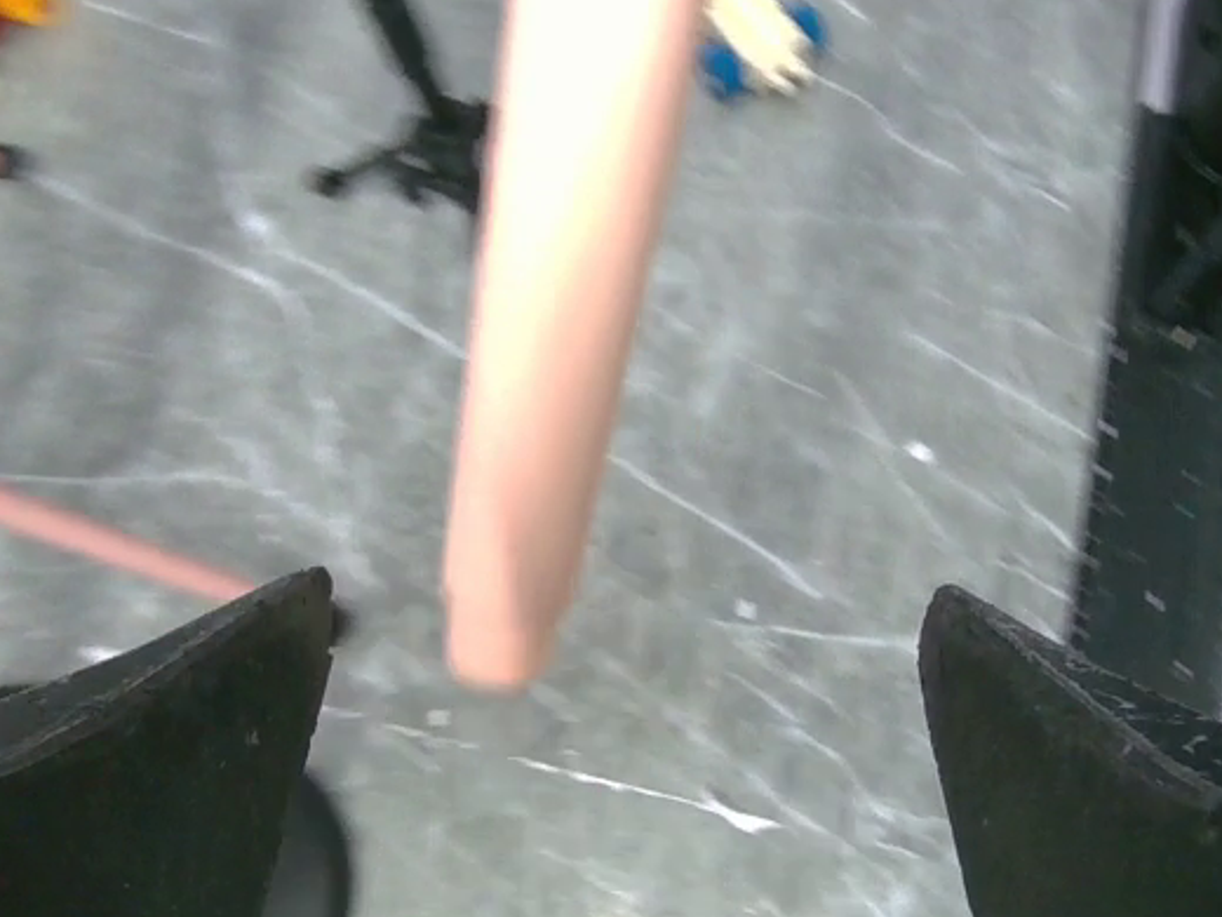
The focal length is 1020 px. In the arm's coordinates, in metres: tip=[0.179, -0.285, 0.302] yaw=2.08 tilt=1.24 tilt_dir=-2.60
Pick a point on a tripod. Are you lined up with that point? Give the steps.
Tripod: at (414, 161)
Spot straight below the gripper: (719, 768)
Gap right in the image: about -0.157 m
Gap up in the image: about 0.306 m
Image right, in the arm's axes = (cos(yaw), sin(yaw)) = (cos(2.08), sin(2.08)) = (-0.487, 0.873)
Image up, in the arm's axes = (-sin(yaw), cos(yaw)) = (-0.873, -0.487)
Move = gap right * image right + gap up * image up = -0.157 * (-0.487, 0.873) + 0.306 * (-0.873, -0.487) = (-0.191, -0.286) m
New position = tip + move = (0.179, -0.285) + (-0.191, -0.286) = (-0.012, -0.571) m
Length of the move = sqrt((-0.191)^2 + (-0.286)^2) = 0.344 m
Lined up (within 0.02 m)? 0.344 >= 0.02, so no
